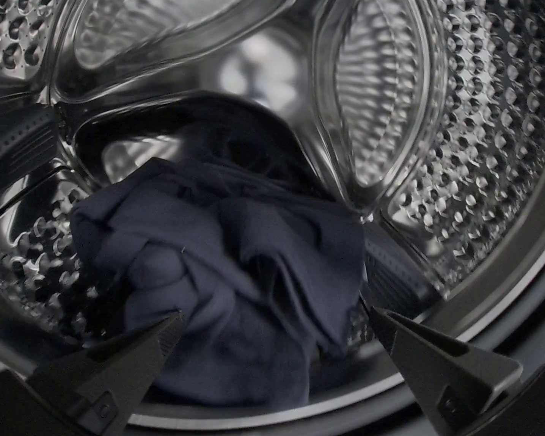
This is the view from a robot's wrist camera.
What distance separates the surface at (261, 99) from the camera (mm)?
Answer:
169
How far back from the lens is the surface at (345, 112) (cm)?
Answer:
20.2
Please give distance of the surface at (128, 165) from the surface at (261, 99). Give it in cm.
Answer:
17.8
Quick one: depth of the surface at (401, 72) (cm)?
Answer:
19.5
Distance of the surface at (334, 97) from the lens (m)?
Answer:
0.184
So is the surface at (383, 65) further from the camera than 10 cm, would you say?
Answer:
Yes
